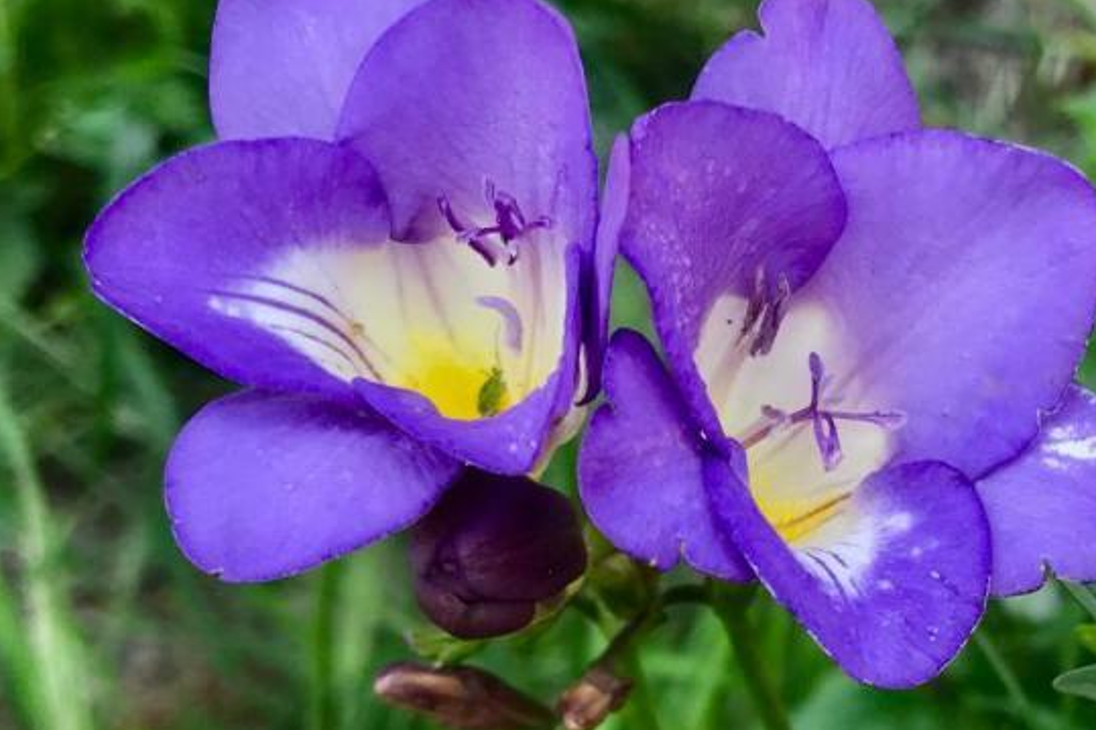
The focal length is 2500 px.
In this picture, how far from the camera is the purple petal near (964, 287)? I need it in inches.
Around 8.7 inches.
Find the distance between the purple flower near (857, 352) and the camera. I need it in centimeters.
Around 22.8 centimeters.
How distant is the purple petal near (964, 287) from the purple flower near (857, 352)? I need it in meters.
Around 0.013 meters.
